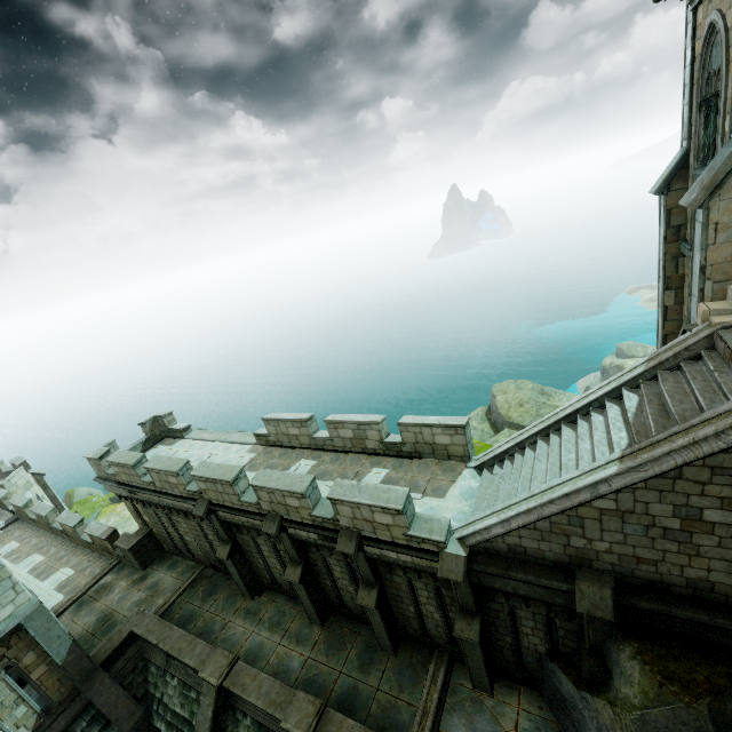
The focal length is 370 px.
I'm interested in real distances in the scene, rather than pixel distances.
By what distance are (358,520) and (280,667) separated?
6.68 metres

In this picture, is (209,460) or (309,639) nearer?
(309,639)

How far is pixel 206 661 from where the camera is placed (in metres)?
12.1

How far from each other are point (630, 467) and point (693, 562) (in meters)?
2.02

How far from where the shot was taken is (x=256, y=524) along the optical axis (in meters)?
12.4

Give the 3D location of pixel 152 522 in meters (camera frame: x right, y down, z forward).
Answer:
(-10.18, 7.45, 17.47)

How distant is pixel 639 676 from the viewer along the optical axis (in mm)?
6707

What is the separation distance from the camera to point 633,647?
7020mm

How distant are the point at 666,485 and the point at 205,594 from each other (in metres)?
16.9

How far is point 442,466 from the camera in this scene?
1169 cm

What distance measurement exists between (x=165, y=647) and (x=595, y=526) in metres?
14.7

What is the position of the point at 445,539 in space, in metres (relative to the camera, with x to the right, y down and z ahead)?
(1.86, 4.05, 8.56)

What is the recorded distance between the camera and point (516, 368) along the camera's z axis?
7344 centimetres

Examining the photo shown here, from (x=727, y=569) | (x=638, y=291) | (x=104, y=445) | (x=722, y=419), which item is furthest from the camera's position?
(x=638, y=291)

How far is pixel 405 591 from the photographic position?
10.6 m

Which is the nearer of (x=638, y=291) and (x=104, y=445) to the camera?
(x=104, y=445)

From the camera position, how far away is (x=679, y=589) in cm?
663

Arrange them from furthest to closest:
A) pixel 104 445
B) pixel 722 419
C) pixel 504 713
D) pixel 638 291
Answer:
pixel 638 291, pixel 104 445, pixel 504 713, pixel 722 419

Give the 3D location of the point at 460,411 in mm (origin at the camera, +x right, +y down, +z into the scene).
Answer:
(18417, 8818, 71438)

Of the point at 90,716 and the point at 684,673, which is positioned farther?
the point at 90,716

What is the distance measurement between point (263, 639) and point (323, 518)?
6.46 m

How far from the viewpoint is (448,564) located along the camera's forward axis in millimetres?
8461

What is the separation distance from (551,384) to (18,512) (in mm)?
68386
